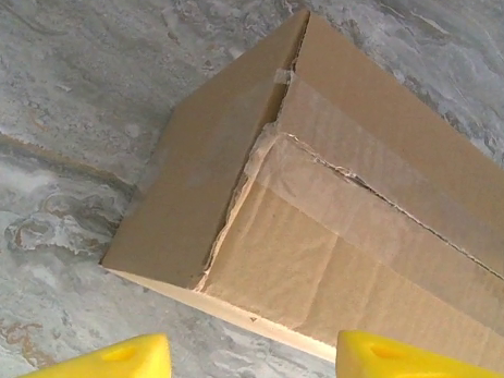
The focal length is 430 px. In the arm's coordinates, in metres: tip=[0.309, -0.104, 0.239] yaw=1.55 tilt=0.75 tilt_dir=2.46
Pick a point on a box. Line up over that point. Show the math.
Box: at (310, 206)
Where the gripper would land: (85, 280)
Error right in the picture ≈ 0.057 m
Error up in the picture ≈ 0.039 m
Picture right, in the arm's axes = (cos(yaw), sin(yaw)) = (cos(1.55), sin(1.55)) = (0.021, 1.000)
Picture up, in the arm's axes = (-sin(yaw), cos(yaw)) = (-1.000, 0.021)
Move = error right * picture right + error up * picture up = 0.057 * (0.021, 1.000) + 0.039 * (-1.000, 0.021) = (-0.038, 0.058) m
Target = tip + move = (0.309, -0.104) + (-0.038, 0.058) = (0.271, -0.046) m
Distance to move = sqrt((-0.038)^2 + 0.058^2) = 0.069 m
Lined up before the move (within 0.02 m)? 0.069 >= 0.02, so no
